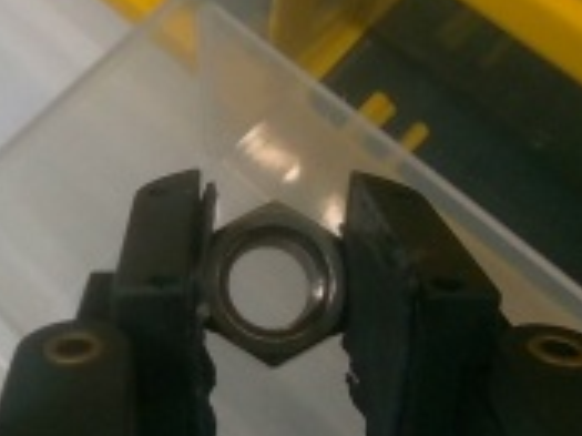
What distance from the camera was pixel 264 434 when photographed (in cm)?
20.9

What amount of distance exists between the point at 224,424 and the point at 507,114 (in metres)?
0.125

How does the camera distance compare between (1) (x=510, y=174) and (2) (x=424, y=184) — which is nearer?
(2) (x=424, y=184)

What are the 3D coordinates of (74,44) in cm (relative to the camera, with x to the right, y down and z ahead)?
(-7.8, -6.2, 25.0)

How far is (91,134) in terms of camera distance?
0.463 feet

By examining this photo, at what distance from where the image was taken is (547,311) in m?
0.135

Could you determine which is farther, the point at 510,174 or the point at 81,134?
the point at 510,174

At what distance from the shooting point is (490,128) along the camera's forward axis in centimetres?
22.7

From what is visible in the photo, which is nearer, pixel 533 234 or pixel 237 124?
pixel 237 124

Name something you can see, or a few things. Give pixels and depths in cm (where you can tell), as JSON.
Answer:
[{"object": "steel hex nut", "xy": [271, 284], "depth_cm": 8.8}, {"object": "clear drawer", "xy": [48, 224]}]

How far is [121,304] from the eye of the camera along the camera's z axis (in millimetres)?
72

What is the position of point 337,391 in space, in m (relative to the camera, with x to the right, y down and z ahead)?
(0.013, 0.050, 0.216)

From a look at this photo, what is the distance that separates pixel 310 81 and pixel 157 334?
7.5 cm

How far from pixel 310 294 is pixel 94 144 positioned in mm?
74

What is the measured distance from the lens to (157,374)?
7.3cm

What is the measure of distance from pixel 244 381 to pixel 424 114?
0.319 feet

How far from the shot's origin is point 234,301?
88mm

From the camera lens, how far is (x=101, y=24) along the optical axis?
0.834ft
